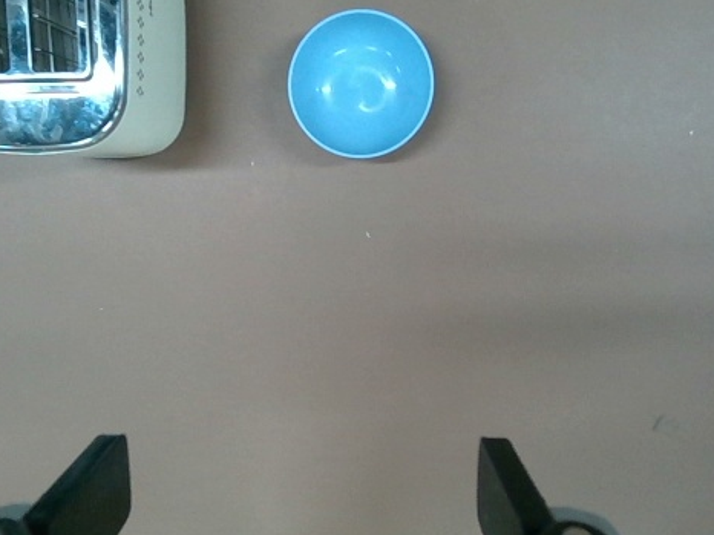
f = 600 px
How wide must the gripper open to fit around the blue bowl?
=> around 13.6 cm
